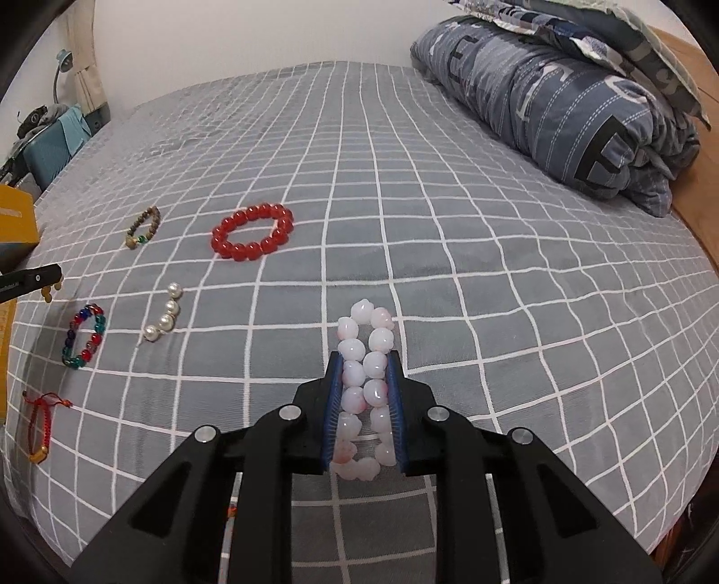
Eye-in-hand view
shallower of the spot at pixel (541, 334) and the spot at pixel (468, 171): The spot at pixel (541, 334).
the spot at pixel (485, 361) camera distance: 6 inches.
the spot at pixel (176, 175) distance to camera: 13 inches.
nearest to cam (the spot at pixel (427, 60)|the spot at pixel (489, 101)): The spot at pixel (489, 101).
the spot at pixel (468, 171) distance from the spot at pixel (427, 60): 27 inches.
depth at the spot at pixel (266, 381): 6 inches.
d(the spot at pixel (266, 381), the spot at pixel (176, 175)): 15 inches.
